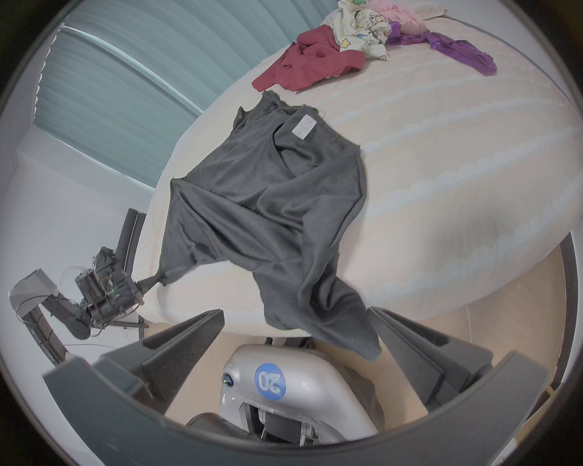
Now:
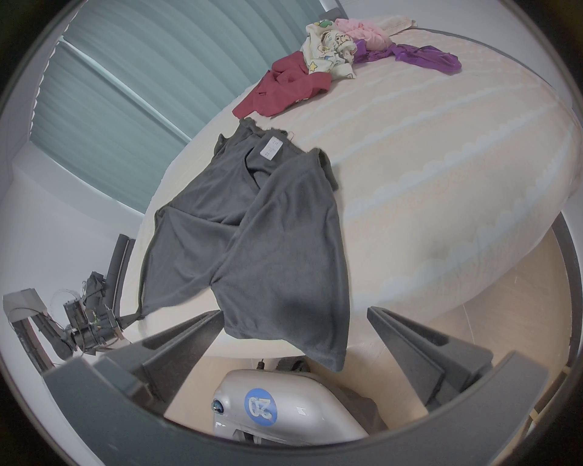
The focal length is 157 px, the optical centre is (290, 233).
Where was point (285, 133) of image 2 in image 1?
[316, 111]
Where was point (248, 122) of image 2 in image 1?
[272, 96]
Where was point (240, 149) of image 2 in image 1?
[264, 124]
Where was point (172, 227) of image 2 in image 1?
[189, 203]
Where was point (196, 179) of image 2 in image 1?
[214, 153]
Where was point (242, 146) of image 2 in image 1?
[266, 121]
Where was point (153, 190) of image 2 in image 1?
[163, 163]
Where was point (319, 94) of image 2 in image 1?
[351, 72]
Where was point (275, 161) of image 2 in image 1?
[307, 141]
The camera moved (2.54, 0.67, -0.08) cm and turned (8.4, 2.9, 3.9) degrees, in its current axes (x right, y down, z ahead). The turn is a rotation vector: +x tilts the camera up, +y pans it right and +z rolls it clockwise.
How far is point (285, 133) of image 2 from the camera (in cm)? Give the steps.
In image 1: (316, 111)
Lens distortion: too large to triangulate
Depth ≈ 24.8 cm
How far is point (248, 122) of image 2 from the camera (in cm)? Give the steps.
In image 1: (272, 96)
Lens distortion: too large to triangulate
Depth ≈ 32.9 cm
